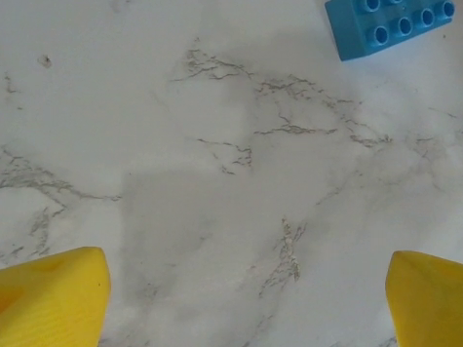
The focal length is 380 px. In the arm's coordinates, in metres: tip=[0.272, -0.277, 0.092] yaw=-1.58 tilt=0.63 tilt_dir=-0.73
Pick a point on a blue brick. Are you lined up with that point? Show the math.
Blue brick: at (392, 11)
Spot straight below the gripper: (169, 208)
Offset right in the image ≈ 0.104 m
Offset up in the image ≈ 0.094 m
Image right, in the arm's axes = (cos(yaw), sin(yaw)) = (cos(-1.58), sin(-1.58)) = (-0.009, -1.000)
Image up, in the arm's axes = (-sin(yaw), cos(yaw)) = (1.000, -0.009)
Move = offset right × image right + offset up × image up = 0.104 × (-0.009, -1.000) + 0.094 × (1.000, -0.009) = (0.093, -0.105) m
Goal = tip + move = (0.272, -0.277) + (0.093, -0.105) = (0.365, -0.382) m
Distance to move = √(0.093² + (-0.105)²) = 0.140 m
Lined up (within 0.02 m)? 0.140 ≥ 0.02, so no
